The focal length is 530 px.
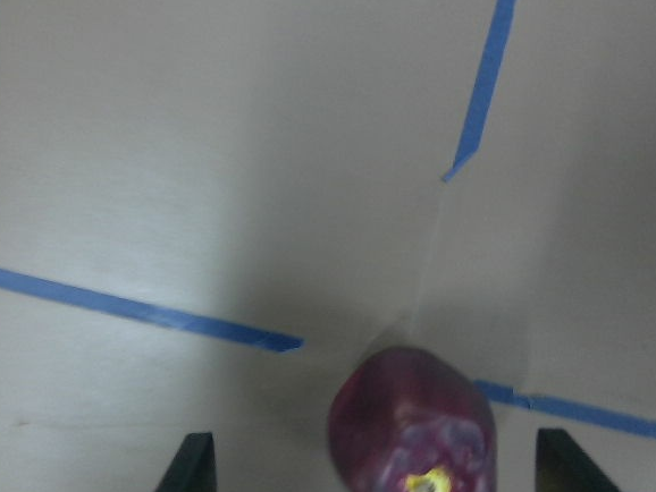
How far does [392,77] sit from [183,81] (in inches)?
3.98

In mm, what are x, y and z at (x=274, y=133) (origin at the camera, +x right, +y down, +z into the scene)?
(-26, -55, 258)

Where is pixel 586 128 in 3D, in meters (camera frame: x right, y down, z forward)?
(0.126, -0.058, 0.257)

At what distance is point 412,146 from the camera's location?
259 mm

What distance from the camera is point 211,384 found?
26.8cm

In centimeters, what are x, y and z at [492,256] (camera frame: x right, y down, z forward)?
(8.2, 0.5, 26.3)

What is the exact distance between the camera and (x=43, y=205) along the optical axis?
261 millimetres

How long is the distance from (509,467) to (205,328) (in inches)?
6.78

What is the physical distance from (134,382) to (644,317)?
0.26 meters

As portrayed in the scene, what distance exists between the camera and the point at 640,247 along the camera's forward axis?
0.859 ft

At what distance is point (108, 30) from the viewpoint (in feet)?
0.83

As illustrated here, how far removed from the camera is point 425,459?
195 millimetres

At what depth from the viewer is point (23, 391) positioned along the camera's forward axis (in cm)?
26.9

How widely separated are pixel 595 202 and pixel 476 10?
0.11 meters

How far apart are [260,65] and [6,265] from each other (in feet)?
0.53

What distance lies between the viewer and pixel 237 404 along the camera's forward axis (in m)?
0.27

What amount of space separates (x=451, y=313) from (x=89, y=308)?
182mm

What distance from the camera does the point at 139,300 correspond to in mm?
265
